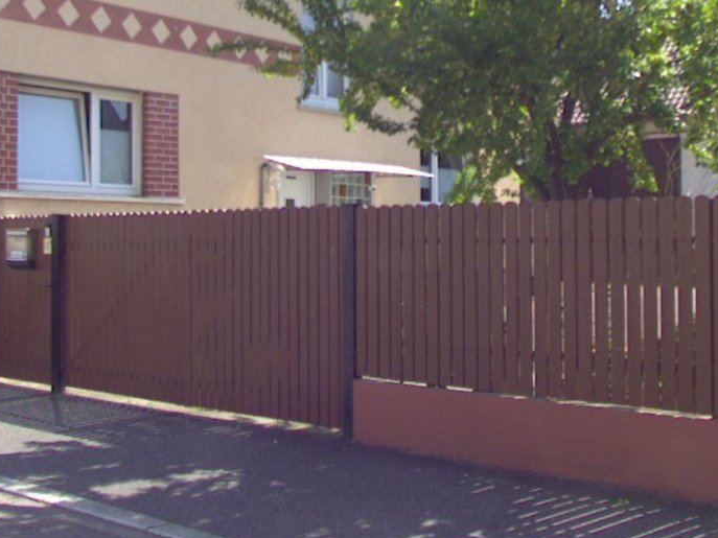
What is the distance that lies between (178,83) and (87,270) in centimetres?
398

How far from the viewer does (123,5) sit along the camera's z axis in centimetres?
1219

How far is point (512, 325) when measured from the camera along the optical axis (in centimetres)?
660

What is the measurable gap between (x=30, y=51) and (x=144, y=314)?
3832 millimetres

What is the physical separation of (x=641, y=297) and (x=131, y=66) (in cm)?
798

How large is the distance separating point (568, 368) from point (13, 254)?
6.01 m

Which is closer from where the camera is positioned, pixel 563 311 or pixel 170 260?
pixel 563 311

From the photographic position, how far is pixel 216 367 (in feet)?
27.8

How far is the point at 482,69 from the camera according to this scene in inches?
246

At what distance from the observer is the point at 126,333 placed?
9183mm

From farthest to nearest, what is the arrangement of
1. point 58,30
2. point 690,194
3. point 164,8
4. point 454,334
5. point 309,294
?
point 164,8
point 58,30
point 309,294
point 454,334
point 690,194

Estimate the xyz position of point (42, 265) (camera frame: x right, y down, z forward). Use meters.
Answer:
(-3.07, -0.03, 10.01)

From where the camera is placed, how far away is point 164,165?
12.7 meters

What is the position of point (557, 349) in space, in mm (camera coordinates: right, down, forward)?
(1209, 475, 6466)

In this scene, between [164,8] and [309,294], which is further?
[164,8]

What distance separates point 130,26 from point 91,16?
1.91 feet

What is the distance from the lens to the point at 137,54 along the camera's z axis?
12358 millimetres

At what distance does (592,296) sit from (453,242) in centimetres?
106

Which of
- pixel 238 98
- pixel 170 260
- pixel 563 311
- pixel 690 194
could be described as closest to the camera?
pixel 690 194

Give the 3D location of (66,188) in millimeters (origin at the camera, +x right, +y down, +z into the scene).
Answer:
(-3356, -900, 11794)

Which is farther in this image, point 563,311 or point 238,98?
point 238,98

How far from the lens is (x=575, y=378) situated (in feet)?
25.4

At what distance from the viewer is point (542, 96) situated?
23.0 feet
